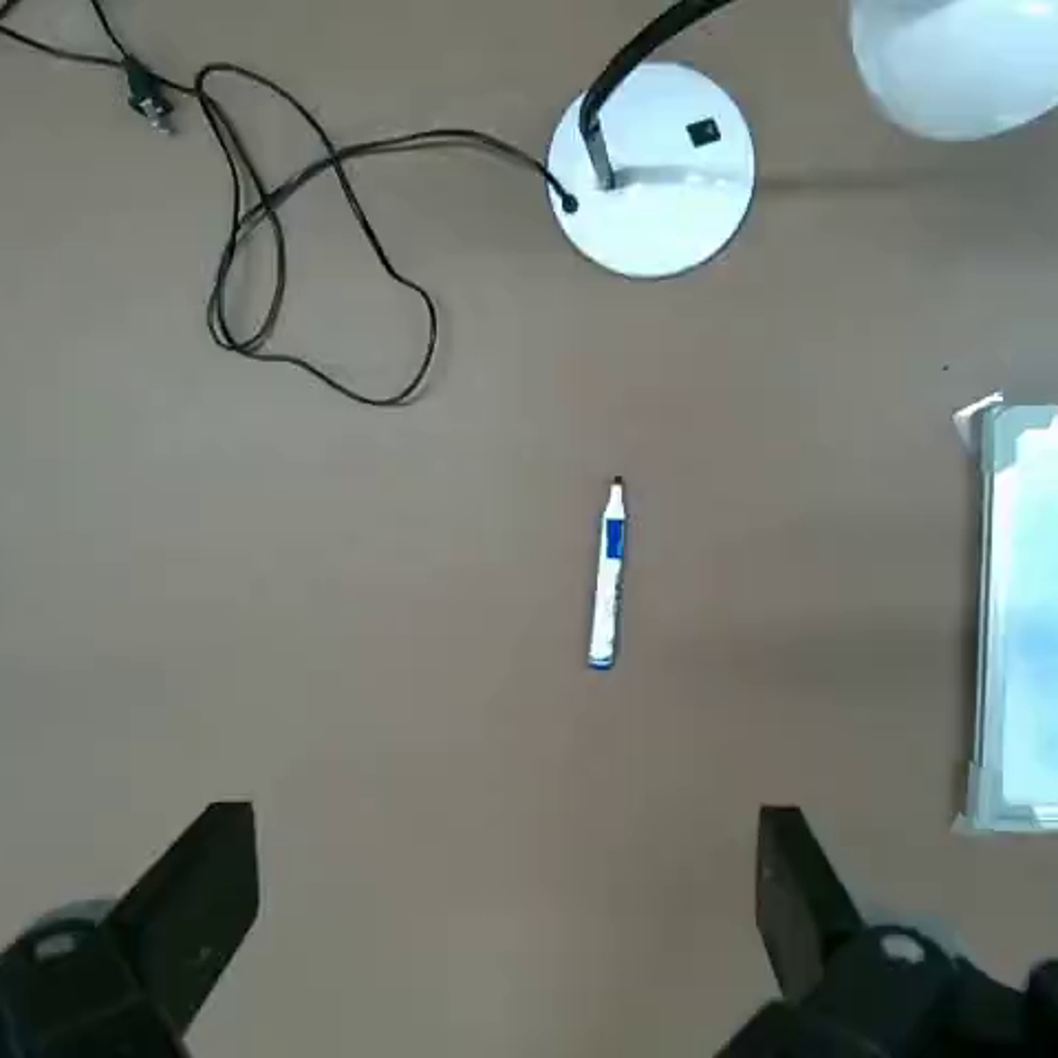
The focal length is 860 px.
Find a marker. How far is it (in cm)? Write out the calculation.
Position in the image: (613, 516)
Opposite edges: (601, 669), (617, 478)
Size in the image = √((617 - 601)² + (669 - 478)²) = 192 px
Real size ≈ 13.6 cm
Distance from the camera = focal length · real size / size in the image = 860 · 13.6 / 192 = 60.9 cm
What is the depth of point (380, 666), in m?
0.63
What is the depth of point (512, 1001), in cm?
63.8
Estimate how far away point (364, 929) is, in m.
0.64
